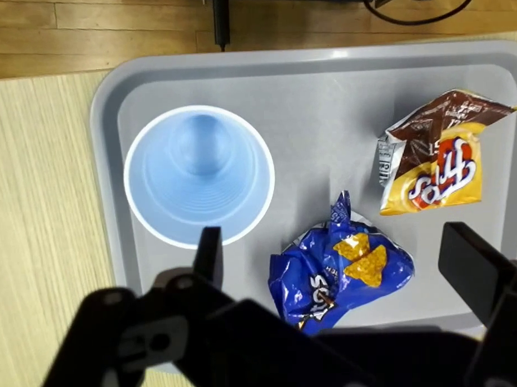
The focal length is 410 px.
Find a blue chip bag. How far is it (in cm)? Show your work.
Pixel: (329, 274)
Edge pixels: (301, 237), (362, 304)
Size in the image = √((362 − 301)² + (304 − 237)²) = 91 px
Actual size ≈ 8.7 cm
Depth = focal length × actual size / size in the image = 410 × 8.7 / 91 = 39.2 cm
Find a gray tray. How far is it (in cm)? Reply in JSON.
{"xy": [319, 97], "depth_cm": 36.7}
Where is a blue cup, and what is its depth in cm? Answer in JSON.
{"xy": [198, 167], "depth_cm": 37.0}
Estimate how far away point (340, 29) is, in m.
1.07
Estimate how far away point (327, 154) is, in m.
0.38
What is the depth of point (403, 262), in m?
0.38
